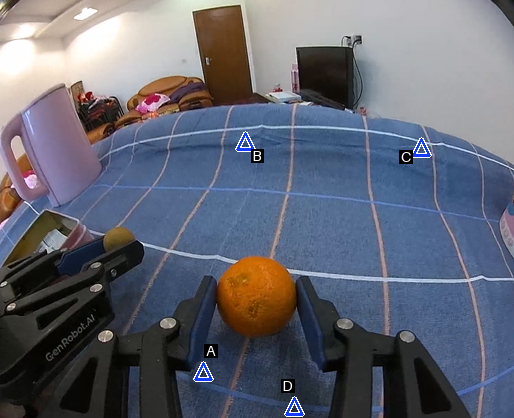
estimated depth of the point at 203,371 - 10 centimetres
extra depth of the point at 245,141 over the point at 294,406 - 18 centimetres
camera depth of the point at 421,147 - 20 centimetres
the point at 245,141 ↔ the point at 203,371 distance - 24 centimetres
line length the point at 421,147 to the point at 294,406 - 28 centimetres
